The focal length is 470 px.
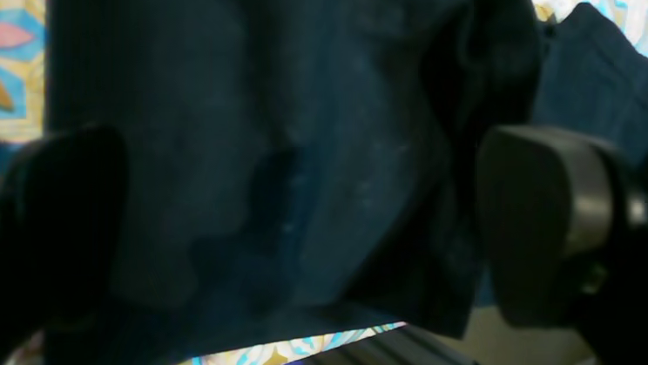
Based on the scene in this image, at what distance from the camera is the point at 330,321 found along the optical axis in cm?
20.3

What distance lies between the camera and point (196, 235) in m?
0.166

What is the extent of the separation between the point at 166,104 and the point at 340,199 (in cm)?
7.5

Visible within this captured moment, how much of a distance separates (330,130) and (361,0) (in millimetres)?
49

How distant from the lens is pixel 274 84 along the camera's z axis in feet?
0.548

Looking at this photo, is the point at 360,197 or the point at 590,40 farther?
the point at 590,40

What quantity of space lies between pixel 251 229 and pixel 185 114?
0.048 m

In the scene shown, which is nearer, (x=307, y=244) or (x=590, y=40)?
(x=307, y=244)

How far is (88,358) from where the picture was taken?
0.597 ft

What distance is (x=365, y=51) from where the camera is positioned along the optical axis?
182 mm

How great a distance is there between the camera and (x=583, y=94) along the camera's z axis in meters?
0.281

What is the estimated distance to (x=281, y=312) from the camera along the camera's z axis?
0.189 metres

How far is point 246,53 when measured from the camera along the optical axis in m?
0.161

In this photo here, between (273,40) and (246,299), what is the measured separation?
96 mm

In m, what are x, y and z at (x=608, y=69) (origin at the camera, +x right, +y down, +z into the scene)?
(0.175, -0.070, 0.293)

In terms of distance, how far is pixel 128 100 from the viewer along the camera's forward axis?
0.147 m

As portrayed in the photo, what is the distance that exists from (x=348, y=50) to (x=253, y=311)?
0.107 m

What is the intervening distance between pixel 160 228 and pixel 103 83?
0.050m

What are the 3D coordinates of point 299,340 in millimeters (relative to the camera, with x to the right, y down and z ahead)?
(-11, 69, 206)

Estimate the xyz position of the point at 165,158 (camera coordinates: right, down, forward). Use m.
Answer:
(-0.052, -0.008, 0.155)

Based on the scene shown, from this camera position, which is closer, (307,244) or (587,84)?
(307,244)
